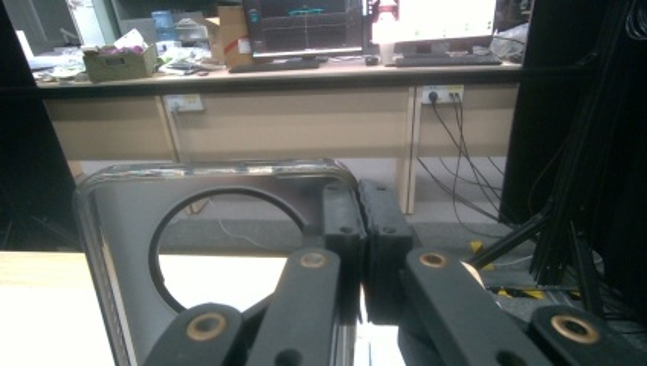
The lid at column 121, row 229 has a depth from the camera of 0.13 m.
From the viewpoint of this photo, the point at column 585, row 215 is 1.08 m away.
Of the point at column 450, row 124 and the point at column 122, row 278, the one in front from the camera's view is the point at column 122, row 278.
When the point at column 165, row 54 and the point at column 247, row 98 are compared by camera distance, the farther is the point at column 165, row 54.
